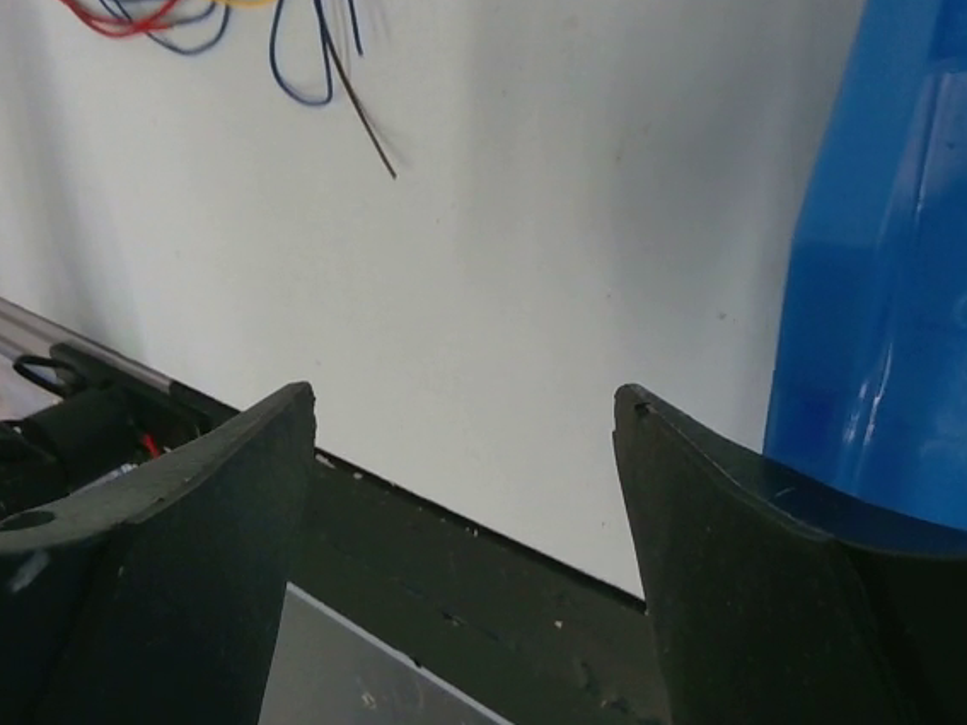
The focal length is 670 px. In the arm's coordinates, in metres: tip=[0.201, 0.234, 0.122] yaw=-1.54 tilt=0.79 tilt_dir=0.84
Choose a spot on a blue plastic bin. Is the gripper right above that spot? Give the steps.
Blue plastic bin: at (891, 371)
Spot straight below the gripper: (648, 273)
Offset right in the image: about 0.076 m
Offset up in the image: about -0.013 m
Image right, in the arm's axes = (cos(yaw), sin(yaw)) = (cos(-1.54), sin(-1.54)) = (0.031, -1.000)
Image up, in the arm's axes = (-sin(yaw), cos(yaw)) = (1.000, 0.031)
Move = offset right * image right + offset up * image up = 0.076 * (0.031, -1.000) + (-0.013) * (1.000, 0.031) = (-0.011, -0.076) m
Goal = tip + move = (0.201, 0.234) + (-0.011, -0.076) = (0.190, 0.158) m
Length of the move = sqrt((-0.011)^2 + (-0.076)^2) = 0.077 m
Lined up (within 0.02 m)? 0.077 >= 0.02, so no
